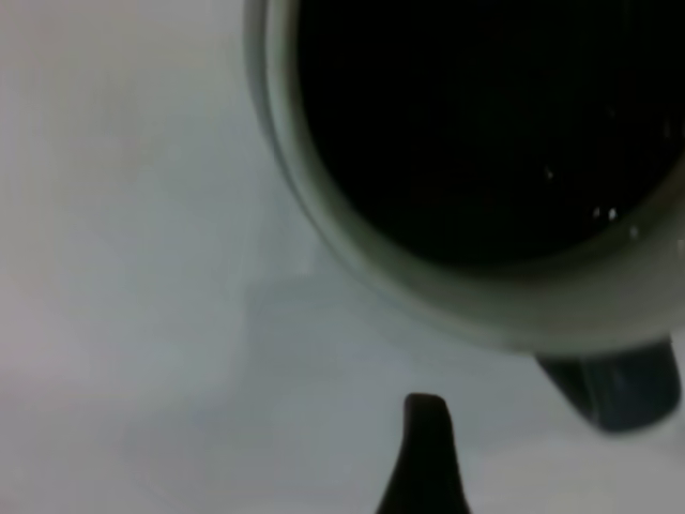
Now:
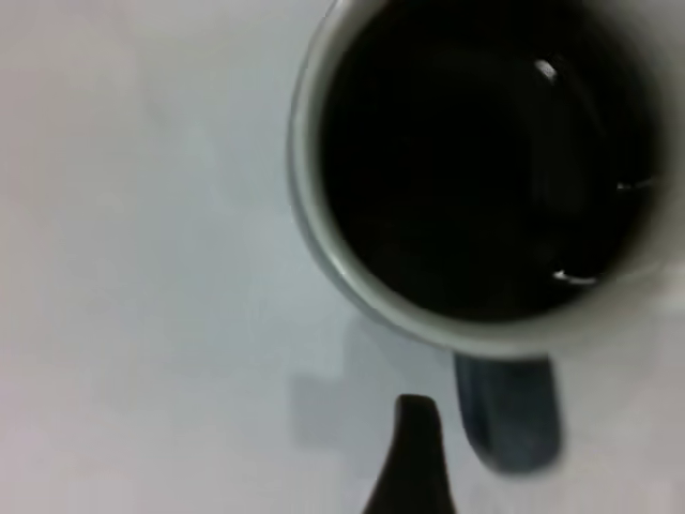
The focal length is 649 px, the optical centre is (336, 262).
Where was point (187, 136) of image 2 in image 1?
out of view
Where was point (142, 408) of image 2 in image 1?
out of view
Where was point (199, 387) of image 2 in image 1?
out of view
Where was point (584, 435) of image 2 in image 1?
out of view
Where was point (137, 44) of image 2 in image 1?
out of view
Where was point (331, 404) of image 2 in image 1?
out of view
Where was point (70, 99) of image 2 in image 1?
out of view
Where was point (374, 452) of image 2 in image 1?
out of view
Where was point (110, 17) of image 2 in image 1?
out of view
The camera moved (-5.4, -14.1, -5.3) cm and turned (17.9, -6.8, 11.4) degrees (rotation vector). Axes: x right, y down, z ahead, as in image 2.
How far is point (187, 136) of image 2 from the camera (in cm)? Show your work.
In image 1: out of view, so can't triangulate
Estimated depth ~ 23.6 cm
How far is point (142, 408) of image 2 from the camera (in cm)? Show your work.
In image 1: out of view, so can't triangulate
Estimated depth ~ 24.5 cm
